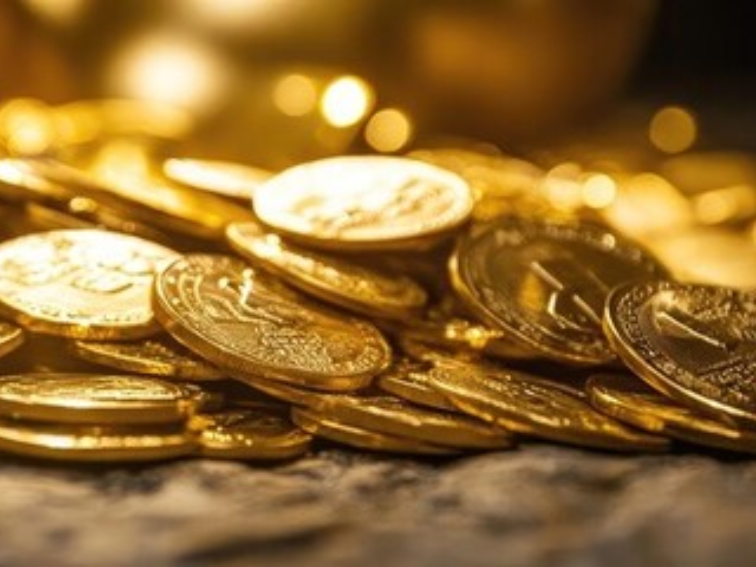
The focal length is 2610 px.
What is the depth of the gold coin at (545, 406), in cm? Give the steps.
Edges: (419, 377), (671, 442)
Actual span ≈ 2.6 cm
Apparent span = sqrt((671 - 419)^2 + (442 - 377)^2) = 260 px
Depth = focal length * actual span / apparent span = 2610 * 2.6 / 260 = 26.1 cm
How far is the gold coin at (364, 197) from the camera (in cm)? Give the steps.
Edges: (250, 202), (476, 202)
Actual span ≈ 2.6 cm
Apparent span = 476 - 250 = 226 px
Depth = focal length * actual span / apparent span = 2610 * 2.6 / 226 = 30.0 cm
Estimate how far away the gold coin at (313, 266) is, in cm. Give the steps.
Edges: (223, 234), (424, 309)
Actual span ≈ 2.3 cm
Apparent span = sqrt((424 - 223)^2 + (309 - 234)^2) = 215 px
Depth = focal length * actual span / apparent span = 2610 * 2.3 / 215 = 27.9 cm
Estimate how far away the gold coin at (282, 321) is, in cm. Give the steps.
Edges: (154, 279), (372, 382)
Actual span ≈ 2.5 cm
Apparent span = sqrt((372 - 154)^2 + (382 - 279)^2) = 241 px
Depth = focal length * actual span / apparent span = 2610 * 2.5 / 241 = 27.1 cm
